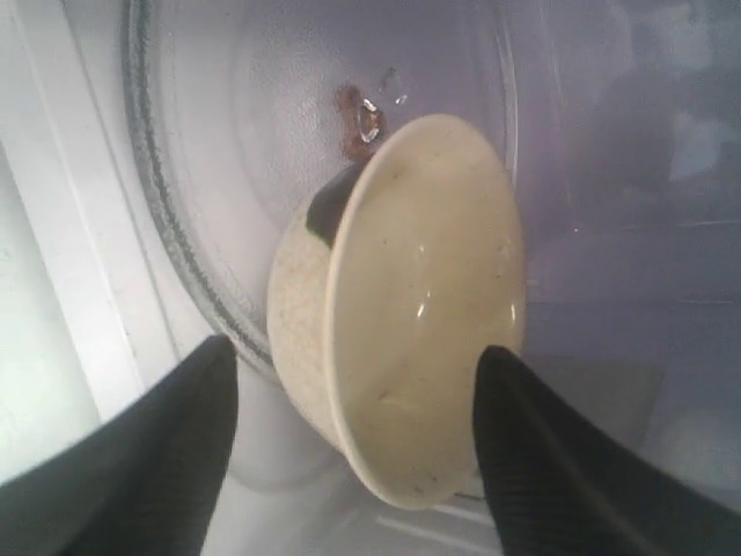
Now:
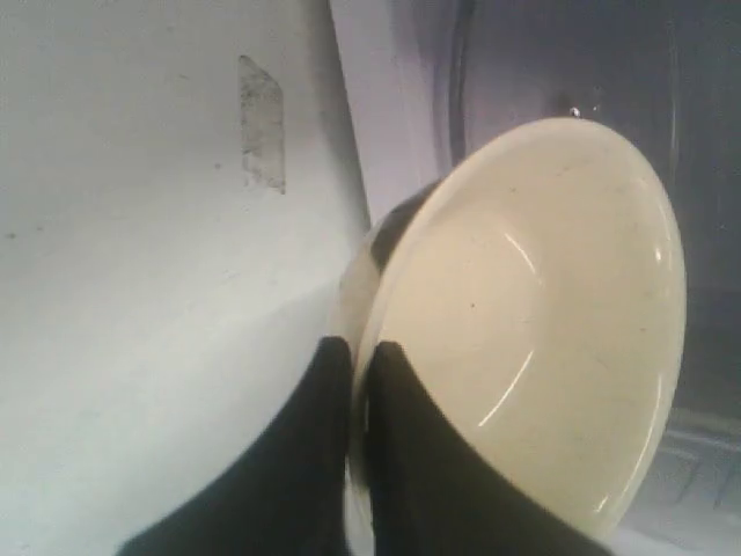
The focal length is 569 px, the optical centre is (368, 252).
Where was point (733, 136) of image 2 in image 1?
[578, 135]
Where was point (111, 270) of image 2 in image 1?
out of view
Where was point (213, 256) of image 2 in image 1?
out of view
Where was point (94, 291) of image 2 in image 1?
out of view
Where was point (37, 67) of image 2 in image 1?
out of view
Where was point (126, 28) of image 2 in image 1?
out of view
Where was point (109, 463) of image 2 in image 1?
out of view
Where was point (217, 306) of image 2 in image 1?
out of view
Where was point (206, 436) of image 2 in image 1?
out of view
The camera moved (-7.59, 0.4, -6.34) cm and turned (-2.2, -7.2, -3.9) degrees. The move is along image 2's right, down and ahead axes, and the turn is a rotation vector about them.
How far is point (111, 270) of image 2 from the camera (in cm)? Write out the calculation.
Match in image 1: out of view, so can't triangulate
Depth by eye ≈ 18.8 cm
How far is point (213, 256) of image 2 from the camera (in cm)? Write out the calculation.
Match in image 1: out of view, so can't triangulate
Depth by eye ≈ 21.4 cm
